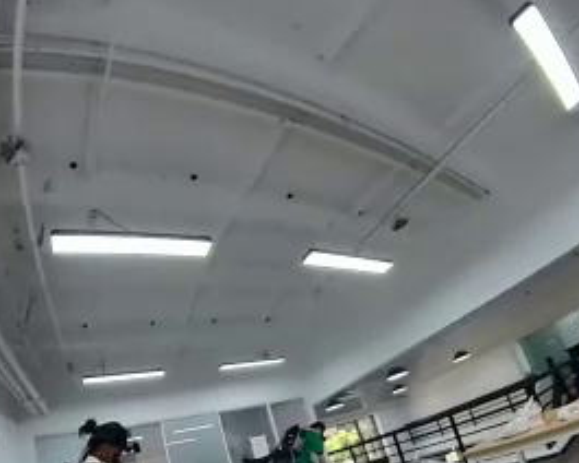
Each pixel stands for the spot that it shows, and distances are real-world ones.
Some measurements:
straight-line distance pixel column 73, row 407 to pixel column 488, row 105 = 7.19 m
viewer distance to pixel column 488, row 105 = 2.99 m
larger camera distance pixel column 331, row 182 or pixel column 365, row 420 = pixel column 365, row 420
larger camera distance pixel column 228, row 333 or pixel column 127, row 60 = pixel column 228, row 333
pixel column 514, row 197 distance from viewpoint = 3.73 m
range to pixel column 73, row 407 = 4.61 m
